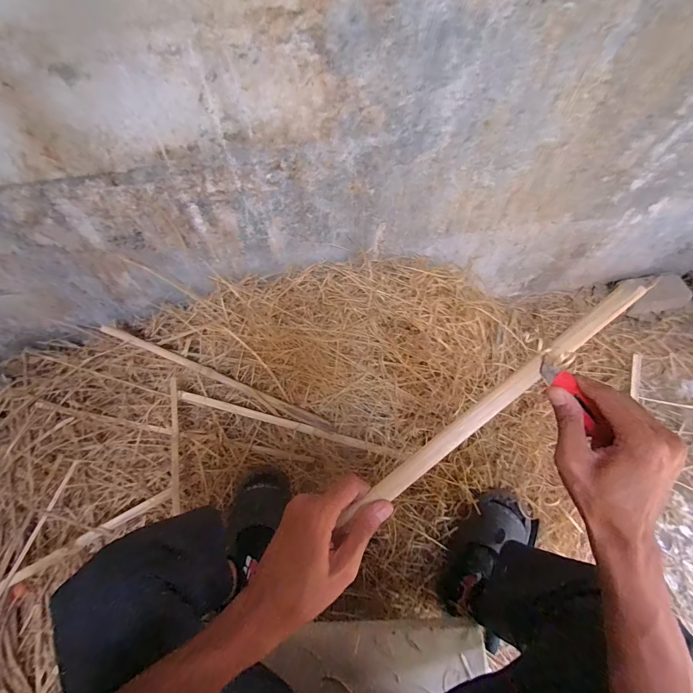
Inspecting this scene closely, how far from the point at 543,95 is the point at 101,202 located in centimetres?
87.6

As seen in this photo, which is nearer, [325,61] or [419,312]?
[325,61]

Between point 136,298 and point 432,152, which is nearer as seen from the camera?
point 432,152

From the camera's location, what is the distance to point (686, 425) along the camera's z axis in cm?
95.9

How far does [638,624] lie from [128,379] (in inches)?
41.59

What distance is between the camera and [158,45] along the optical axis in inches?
19.90

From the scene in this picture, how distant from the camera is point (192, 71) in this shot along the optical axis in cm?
53.4

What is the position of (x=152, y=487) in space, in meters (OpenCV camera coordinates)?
(-0.472, 0.344, 0.844)

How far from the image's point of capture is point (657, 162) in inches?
31.06

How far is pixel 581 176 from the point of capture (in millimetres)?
787

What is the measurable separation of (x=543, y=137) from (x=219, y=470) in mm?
1020

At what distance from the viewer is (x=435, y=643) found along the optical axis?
57.2 cm

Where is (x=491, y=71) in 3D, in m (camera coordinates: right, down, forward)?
(0.245, -0.464, 0.586)

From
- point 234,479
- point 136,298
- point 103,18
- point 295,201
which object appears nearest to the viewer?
point 103,18

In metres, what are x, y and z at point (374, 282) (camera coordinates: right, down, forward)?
(0.070, -0.162, 0.882)

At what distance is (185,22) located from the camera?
0.490m

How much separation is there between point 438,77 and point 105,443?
1073 millimetres

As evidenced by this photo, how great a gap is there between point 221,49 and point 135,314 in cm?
72.0

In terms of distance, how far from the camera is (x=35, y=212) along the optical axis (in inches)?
27.46

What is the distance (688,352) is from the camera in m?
1.072

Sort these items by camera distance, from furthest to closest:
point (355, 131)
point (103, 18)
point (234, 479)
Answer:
point (234, 479) > point (355, 131) > point (103, 18)

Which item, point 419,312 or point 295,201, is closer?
point 295,201

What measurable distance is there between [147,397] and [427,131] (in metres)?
0.899
